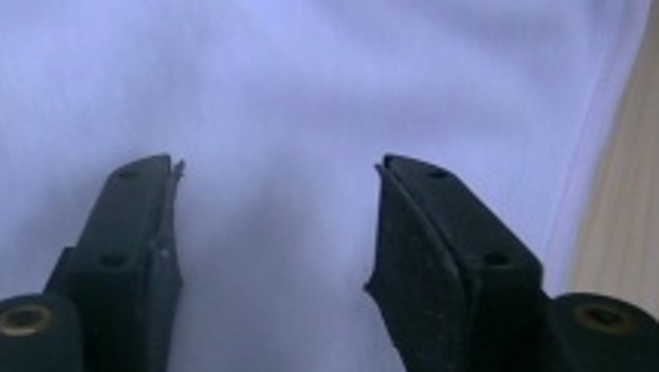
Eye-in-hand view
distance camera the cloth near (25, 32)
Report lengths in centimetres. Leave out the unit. 15.5
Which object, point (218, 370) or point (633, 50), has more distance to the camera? point (633, 50)
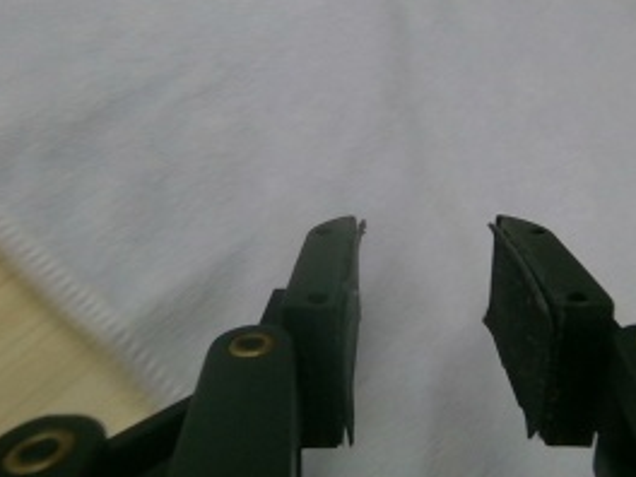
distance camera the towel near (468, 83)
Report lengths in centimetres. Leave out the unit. 19.8
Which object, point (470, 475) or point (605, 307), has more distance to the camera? point (470, 475)
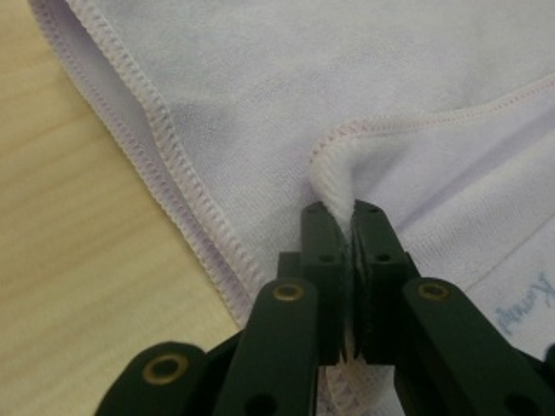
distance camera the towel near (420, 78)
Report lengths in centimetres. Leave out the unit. 16.0
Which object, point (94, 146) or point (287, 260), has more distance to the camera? point (94, 146)
